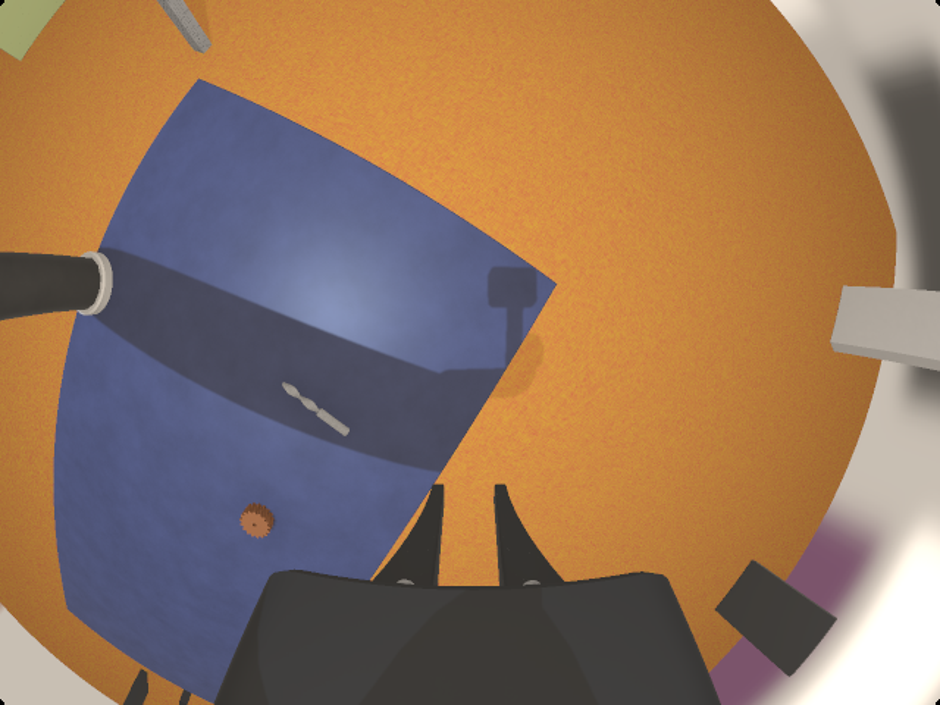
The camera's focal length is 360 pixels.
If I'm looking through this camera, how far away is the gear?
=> ~39 centimeters.
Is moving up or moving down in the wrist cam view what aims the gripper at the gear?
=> Down.
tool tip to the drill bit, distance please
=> ~31 centimeters.
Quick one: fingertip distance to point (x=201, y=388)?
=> ~41 centimeters.
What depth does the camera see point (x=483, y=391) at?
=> ~45 centimeters.
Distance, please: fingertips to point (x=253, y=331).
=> ~36 centimeters.
